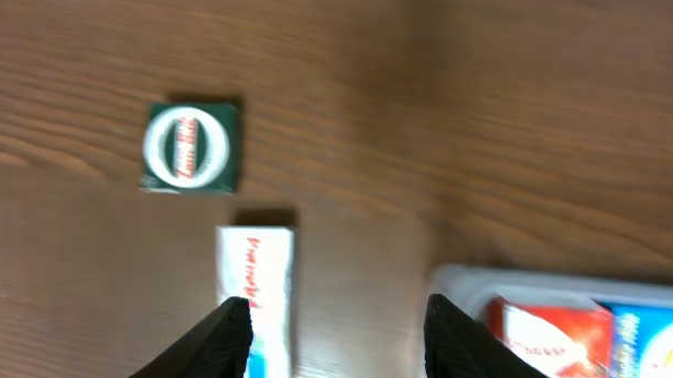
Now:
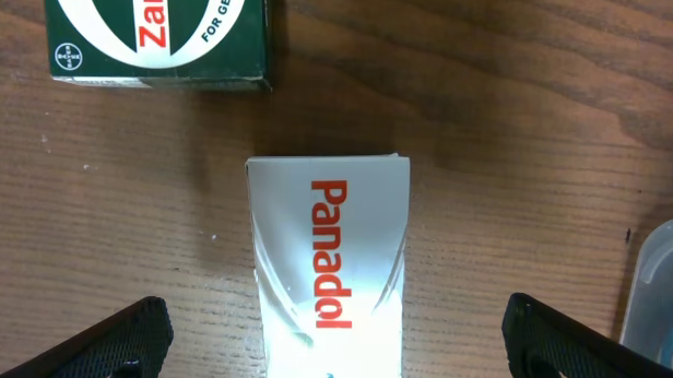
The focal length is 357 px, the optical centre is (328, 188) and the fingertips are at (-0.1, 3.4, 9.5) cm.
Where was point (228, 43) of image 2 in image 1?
[217, 177]
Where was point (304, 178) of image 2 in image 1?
[243, 236]
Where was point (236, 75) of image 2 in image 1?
[219, 191]
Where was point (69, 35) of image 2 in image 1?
[150, 172]
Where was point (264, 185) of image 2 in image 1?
[225, 238]
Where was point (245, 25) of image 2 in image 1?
[224, 170]
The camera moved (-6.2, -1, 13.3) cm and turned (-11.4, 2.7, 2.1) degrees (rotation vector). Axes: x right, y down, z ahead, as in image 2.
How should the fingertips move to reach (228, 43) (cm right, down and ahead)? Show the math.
Match in image 1: (217, 177)
Lens distortion: small
Without the rotation = (217, 177) rotated by (11.4, -2.7, -2.1) degrees = (193, 108)
Shift in y = 108 - 43 = 65 px
Pixels from centre = 108 - 188 = -80 px
Depth = (focal length * move down - pixels from centre * move ahead) / shift = (357 * (-1) - (-80) * 13.3) / 65 = (-357 - (-1064)) / 65 = 707 / 65 = 10.9 cm
Right of the camera = (x - centre x) * depth / focal length = (228 - 328) * 10.9 / 357 = -3.1 cm
Down from the camera = (y - centre y) * depth / focal length = (43 - 188) * 10.9 / 357 = -4.4 cm
Offset = (right, down, depth) - fingertips = (-3.1, -4.4, 10.9) - (-0.1, 3.4, 9.5) = (-3.0, -7.8, 1.4) cm
Would closing now pinch that exact spot? no
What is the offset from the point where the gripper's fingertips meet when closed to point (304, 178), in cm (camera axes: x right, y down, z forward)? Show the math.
Match in image 1: (243, 236)
Lens distortion: small
Without the rotation = (243, 236) rotated by (11.4, -2.7, -2.1) degrees = (226, 168)
Shift in x = 226 - 304 = -78 px
Pixels from centre = 226 - 328 = -102 px
Depth = (focal length * move right - pixels from centre * move ahead) / shift = (357 * (-6.2) - (-102) * 13.3) / (-78) = (-2213.4 - (-1356.6)) / (-78) = -856.8 / (-78) = 11.0 cm
Right of the camera = (x - centre x) * depth / focal length = (304 - 328) * 11.0 / 357 = -0.7 cm
Down from the camera = (y - centre y) * depth / focal length = (178 - 188) * 11.0 / 357 = -0.3 cm
Offset = (right, down, depth) - fingertips = (-0.7, -0.3, 11.0) - (-0.1, 3.4, 9.5) = (-0.6, -3.7, 1.5) cm
Would closing now pinch that exact spot? no
